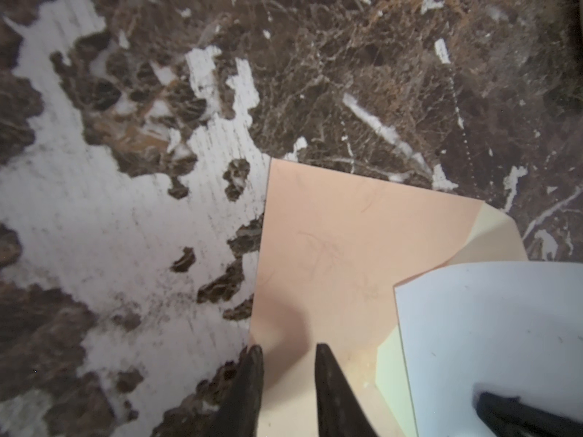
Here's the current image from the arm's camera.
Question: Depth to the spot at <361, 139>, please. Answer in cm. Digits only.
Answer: 10.6

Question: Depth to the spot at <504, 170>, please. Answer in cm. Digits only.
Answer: 13.7

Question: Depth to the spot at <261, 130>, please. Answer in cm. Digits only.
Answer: 9.1

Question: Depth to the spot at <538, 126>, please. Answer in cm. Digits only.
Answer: 14.3

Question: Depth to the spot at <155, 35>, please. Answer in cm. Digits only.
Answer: 7.8

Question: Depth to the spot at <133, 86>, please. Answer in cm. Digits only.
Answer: 7.7

